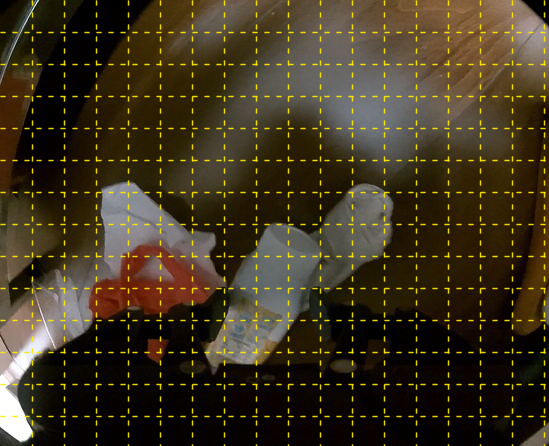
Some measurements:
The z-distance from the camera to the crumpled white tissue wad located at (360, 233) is 15 cm.
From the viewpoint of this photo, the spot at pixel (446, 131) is 14 cm away.
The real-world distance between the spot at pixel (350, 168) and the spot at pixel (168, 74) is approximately 15 cm.
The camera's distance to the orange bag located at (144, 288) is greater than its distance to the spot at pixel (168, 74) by 6 cm.
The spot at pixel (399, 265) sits 19 cm from the camera.
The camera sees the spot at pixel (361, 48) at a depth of 13 cm.
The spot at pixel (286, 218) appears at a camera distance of 19 cm.
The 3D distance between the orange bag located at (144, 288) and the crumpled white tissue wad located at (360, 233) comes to 19 cm.
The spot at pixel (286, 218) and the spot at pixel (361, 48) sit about 13 cm from each other.
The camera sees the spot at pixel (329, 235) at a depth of 16 cm.
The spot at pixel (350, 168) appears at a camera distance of 16 cm.
